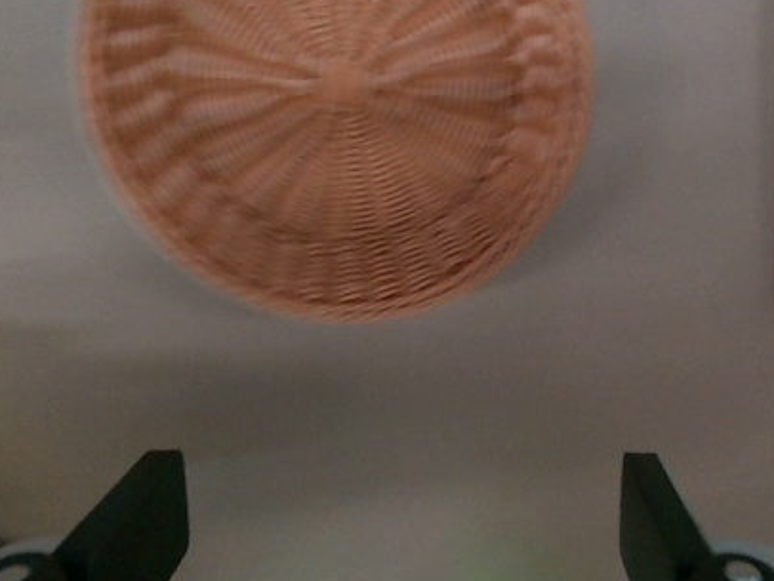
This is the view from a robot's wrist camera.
left or right for the round reddish-brown wicker basket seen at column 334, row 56
Tell me briefly.
Looks like left.

How far ahead of the fingertips, in the direction they point, is the round reddish-brown wicker basket (millimetres)? No need to be exact. Tell me briefly.
The round reddish-brown wicker basket is 317 millimetres ahead.

